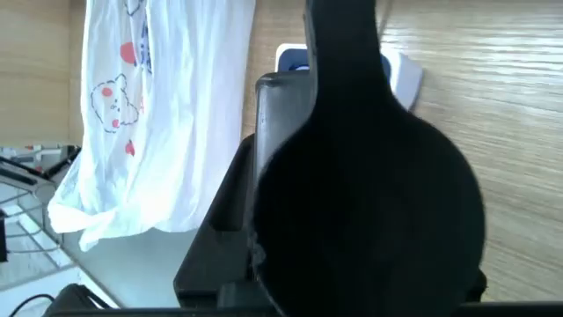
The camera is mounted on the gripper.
What's the as-the-crow-flies distance from point 32,72 to point 287,39?
[A] 31 centimeters
[B] 55 centimeters
Answer: [B] 55 centimeters
What's the range from the camera to point 99,220?
[A] 14 centimeters
[B] 7 centimeters
[C] 29 centimeters
Answer: [C] 29 centimeters
Please report the distance between the lens and point 220,138.
[A] 31 centimeters
[B] 20 centimeters
Answer: [A] 31 centimeters
how far is it point 161,188 to point 457,135
[A] 61 centimeters
[B] 41 centimeters
[C] 90 centimeters
[D] 28 centimeters
Answer: [D] 28 centimeters
For this photo, is point 15,40 or point 161,188 closer to the camera?
[A] point 161,188
[B] point 15,40
Answer: [A] point 161,188
